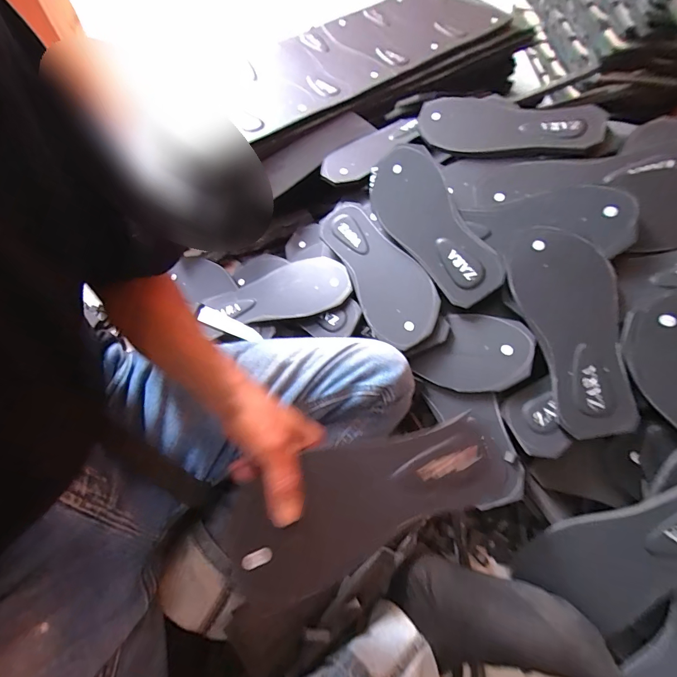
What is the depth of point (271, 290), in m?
0.569
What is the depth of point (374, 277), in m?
0.527
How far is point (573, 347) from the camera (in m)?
0.416
